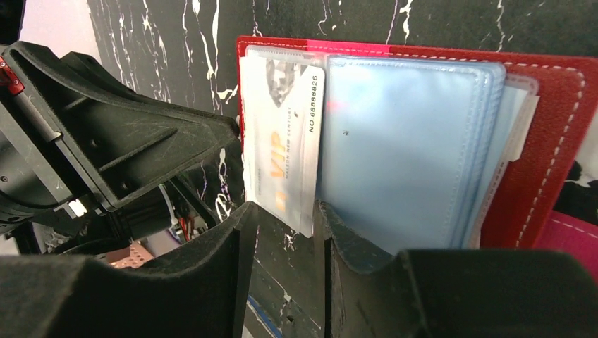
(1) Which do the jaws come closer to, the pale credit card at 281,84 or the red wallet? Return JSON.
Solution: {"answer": "pale credit card"}
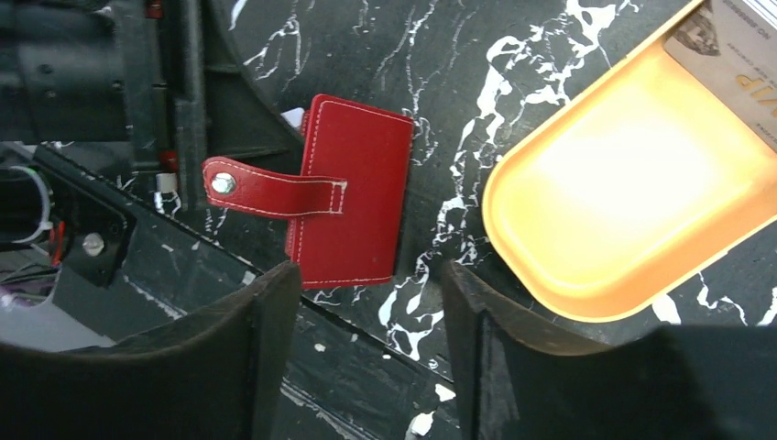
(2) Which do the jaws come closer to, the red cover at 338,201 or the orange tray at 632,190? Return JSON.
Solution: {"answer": "red cover"}
